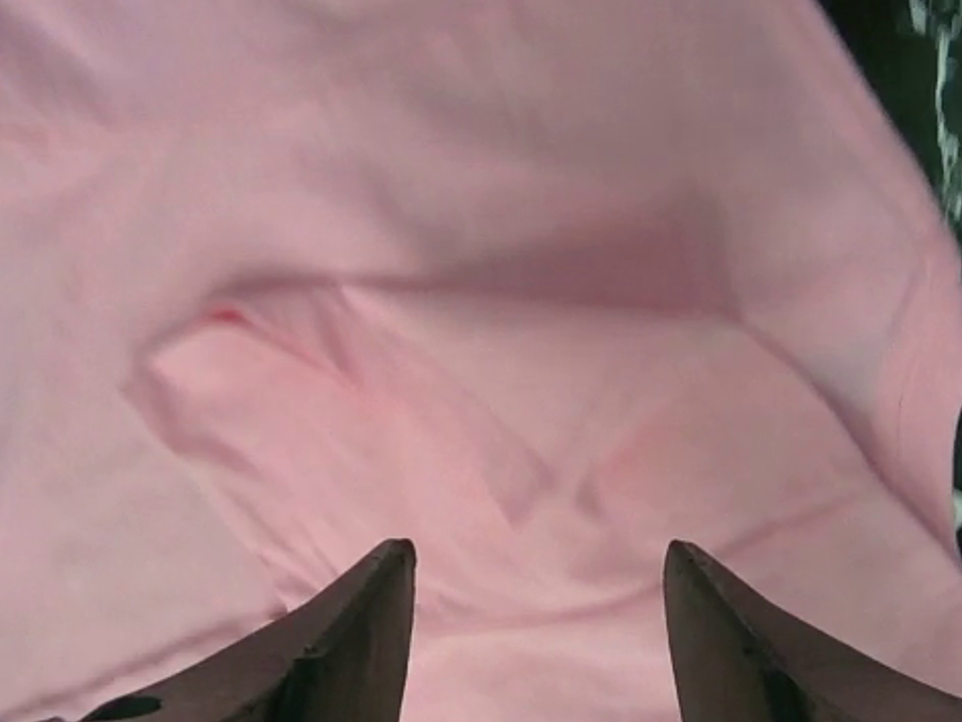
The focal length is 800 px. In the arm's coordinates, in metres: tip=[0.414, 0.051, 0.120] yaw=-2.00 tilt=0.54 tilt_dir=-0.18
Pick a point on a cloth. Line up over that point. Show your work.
Cloth: pixel (545, 270)
Going straight down, the gripper lands at: (592, 401)
Offset right in the picture ≈ -0.014 m
Offset up in the picture ≈ 0.041 m
Picture right, in the arm's axes = (cos(yaw), sin(yaw)) = (cos(-2.00), sin(-2.00)) = (-0.416, -0.909)
Picture up, in the arm's axes = (-sin(yaw), cos(yaw)) = (0.909, -0.416)
Move = offset right · picture right + offset up · picture up = -0.014 · (-0.416, -0.909) + 0.041 · (0.909, -0.416) = (0.043, -0.004) m
Goal = tip + move = (0.414, 0.051) + (0.043, -0.004) = (0.457, 0.047) m
Distance to move = √(0.043² + (-0.004)²) = 0.043 m
Lined up to begin with (within 0.02 m)? 0.043 ≥ 0.02, so no
